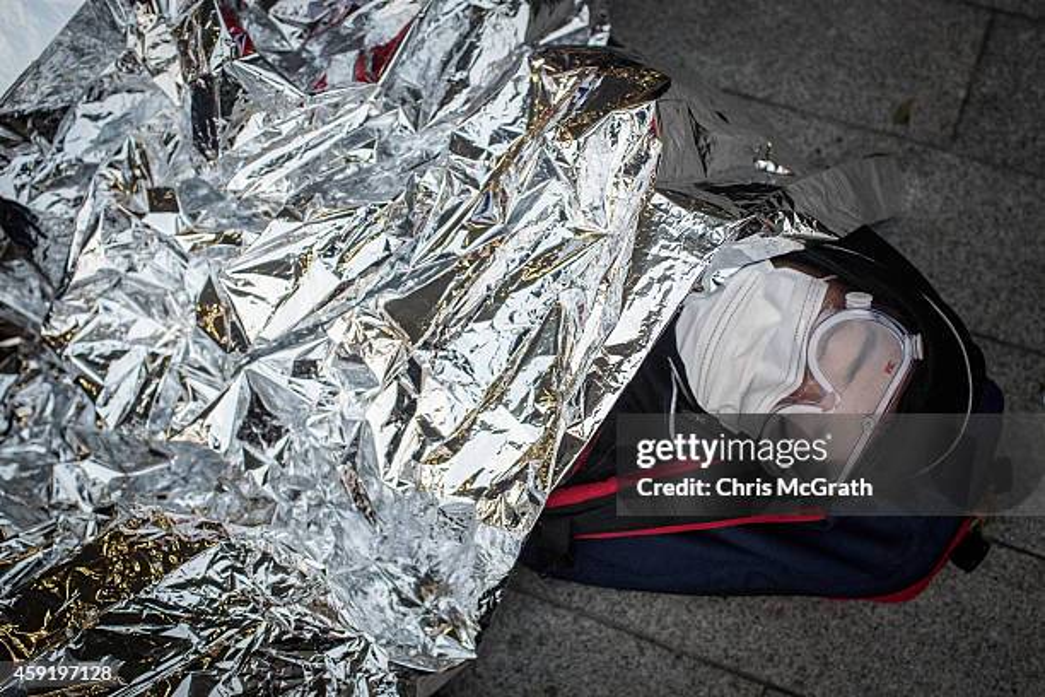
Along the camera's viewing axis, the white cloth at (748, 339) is 1171 millimetres out.
